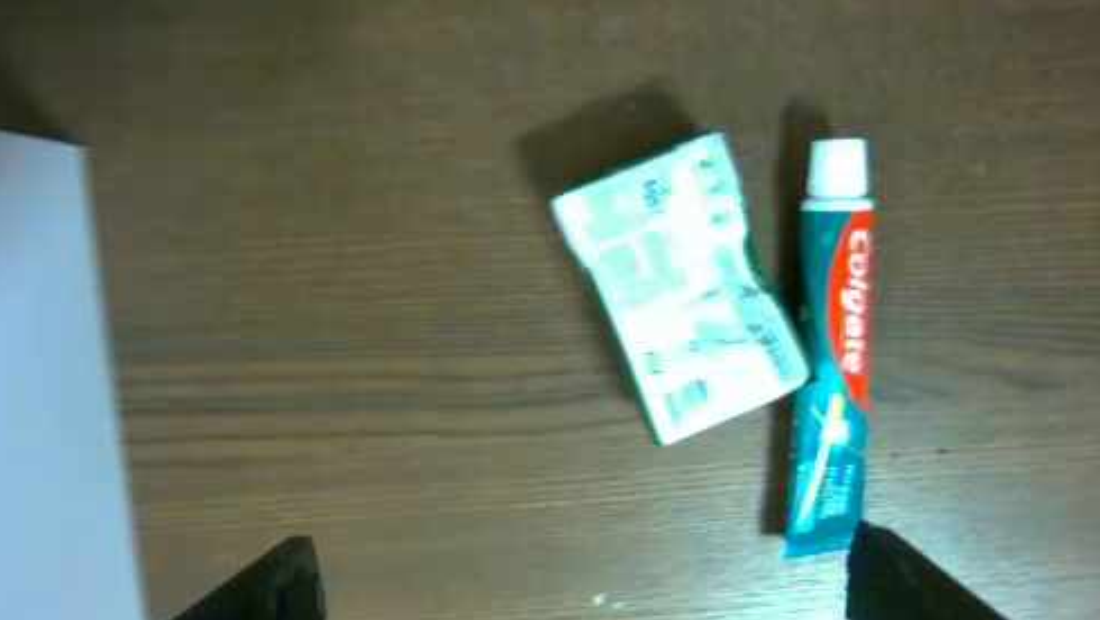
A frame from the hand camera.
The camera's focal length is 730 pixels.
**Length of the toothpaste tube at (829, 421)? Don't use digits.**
Fourteen centimetres.

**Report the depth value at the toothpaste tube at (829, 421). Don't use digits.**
Twenty-four centimetres.

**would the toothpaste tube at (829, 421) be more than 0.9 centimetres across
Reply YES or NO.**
YES.

